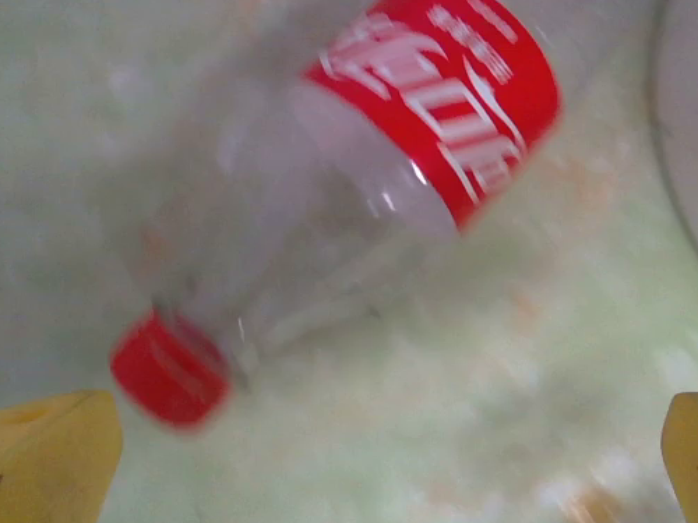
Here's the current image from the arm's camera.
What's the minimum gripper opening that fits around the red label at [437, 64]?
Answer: Around 5.5cm across.
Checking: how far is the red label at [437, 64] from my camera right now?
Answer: I'd estimate 12.7cm.
